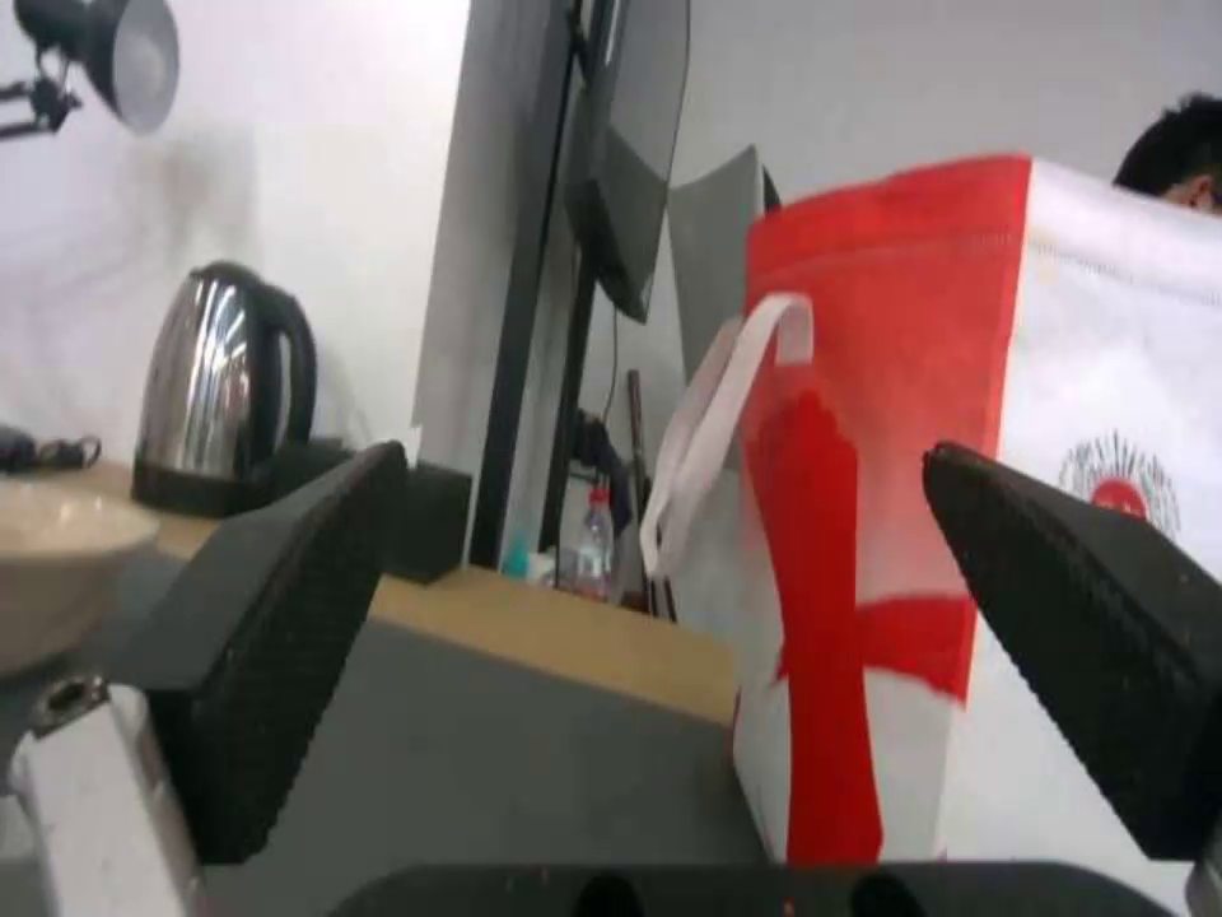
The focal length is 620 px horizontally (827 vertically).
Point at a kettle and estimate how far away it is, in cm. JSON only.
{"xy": [210, 441], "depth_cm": 77.1}
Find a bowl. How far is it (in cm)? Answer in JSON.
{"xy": [57, 603], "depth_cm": 36.9}
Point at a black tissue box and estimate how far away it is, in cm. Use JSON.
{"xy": [430, 520], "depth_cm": 75.1}
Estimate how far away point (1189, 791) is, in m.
0.082
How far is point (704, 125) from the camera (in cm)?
266.8
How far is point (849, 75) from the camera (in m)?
2.573
